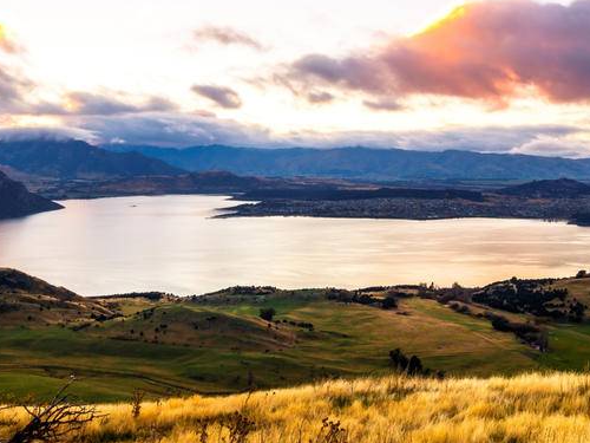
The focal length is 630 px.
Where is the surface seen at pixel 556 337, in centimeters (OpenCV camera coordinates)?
(3010, 1310, 7278)

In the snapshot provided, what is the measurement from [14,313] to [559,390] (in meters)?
70.4

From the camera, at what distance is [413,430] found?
9088mm

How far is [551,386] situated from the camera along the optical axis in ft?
43.9

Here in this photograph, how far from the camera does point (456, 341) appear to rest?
6919 cm

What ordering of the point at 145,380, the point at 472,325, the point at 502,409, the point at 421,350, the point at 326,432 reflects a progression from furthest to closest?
the point at 472,325 → the point at 421,350 → the point at 145,380 → the point at 502,409 → the point at 326,432

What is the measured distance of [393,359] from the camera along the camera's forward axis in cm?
5994

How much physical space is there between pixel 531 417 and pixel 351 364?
51.5m

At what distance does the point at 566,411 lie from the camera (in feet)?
35.3

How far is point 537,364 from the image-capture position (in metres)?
57.0

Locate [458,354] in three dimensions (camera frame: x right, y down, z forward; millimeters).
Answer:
(16524, 13219, 64101)

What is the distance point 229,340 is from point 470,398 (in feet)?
175

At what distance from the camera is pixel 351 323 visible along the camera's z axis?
263 feet

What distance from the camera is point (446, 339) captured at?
70335mm

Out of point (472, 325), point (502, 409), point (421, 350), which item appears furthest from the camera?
point (472, 325)

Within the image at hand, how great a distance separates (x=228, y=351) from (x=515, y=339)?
32.3 meters

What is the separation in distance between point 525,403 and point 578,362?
52.6 m

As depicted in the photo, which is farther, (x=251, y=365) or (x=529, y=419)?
(x=251, y=365)

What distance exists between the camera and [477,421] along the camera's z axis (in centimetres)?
961

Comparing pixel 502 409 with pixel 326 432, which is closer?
pixel 326 432

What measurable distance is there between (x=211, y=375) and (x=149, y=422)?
43.1 meters

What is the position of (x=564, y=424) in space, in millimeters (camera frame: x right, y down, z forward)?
(3791, 2816, 8987)

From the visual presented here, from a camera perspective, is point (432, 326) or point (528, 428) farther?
point (432, 326)
